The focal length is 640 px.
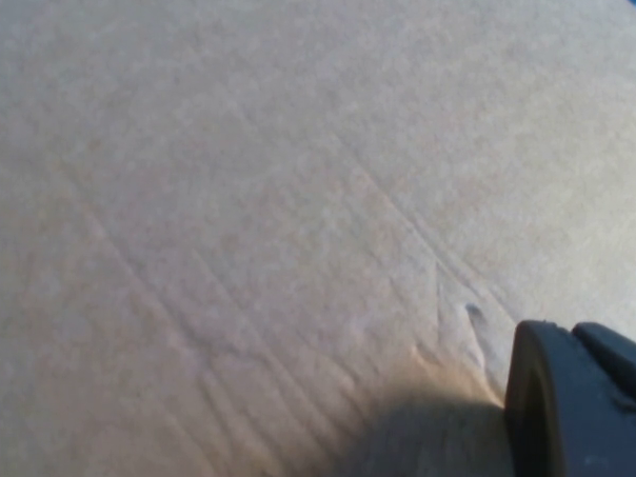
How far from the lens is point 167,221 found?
143 millimetres

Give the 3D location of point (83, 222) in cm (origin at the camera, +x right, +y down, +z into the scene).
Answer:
(-5.0, -0.3, 13.9)

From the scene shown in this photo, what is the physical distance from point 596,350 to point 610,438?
0.03 m

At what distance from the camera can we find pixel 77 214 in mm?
140

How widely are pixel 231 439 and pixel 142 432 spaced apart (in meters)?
0.02

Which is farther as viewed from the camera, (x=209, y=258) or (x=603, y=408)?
(x=209, y=258)

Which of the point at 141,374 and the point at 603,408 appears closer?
the point at 603,408

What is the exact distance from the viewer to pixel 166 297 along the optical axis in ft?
0.44

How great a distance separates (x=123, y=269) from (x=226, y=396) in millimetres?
36

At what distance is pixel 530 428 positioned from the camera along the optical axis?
104 millimetres

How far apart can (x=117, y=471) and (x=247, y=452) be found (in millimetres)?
23

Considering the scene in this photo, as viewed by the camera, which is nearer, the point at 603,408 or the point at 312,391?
the point at 603,408

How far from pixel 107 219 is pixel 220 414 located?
51mm

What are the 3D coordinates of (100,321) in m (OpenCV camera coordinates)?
(-0.043, 0.017, 0.128)

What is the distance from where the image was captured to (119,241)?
13.8 cm

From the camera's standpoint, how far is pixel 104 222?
140 millimetres

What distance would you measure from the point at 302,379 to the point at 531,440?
45mm

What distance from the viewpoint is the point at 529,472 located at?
0.10 meters

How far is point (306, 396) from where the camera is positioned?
12.7 centimetres

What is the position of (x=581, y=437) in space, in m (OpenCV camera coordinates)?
(0.032, 0.024, 0.078)

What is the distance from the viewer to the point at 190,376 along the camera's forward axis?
0.12m
